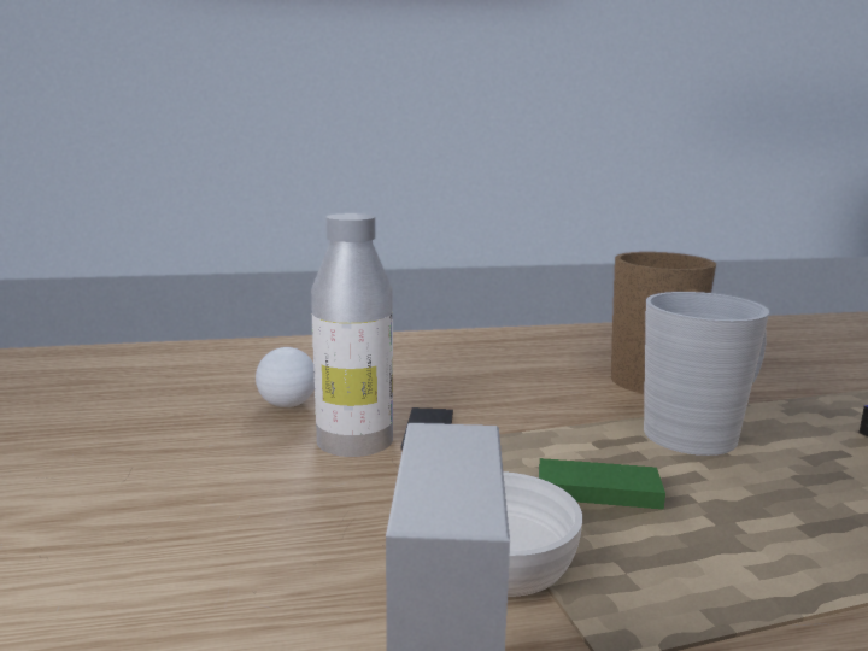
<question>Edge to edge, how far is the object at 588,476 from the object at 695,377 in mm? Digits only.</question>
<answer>48</answer>
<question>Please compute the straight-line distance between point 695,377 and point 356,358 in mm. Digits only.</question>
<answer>208</answer>
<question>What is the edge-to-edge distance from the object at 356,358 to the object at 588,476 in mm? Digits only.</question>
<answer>100</answer>
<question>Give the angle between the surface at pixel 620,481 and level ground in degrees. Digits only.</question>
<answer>0</answer>
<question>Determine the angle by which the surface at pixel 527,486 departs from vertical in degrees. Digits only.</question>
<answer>4</answer>
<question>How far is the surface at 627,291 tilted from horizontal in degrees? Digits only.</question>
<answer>87</answer>
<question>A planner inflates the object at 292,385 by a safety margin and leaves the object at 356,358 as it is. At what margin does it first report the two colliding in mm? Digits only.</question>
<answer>33</answer>
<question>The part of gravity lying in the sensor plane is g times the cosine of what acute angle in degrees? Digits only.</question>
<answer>16</answer>
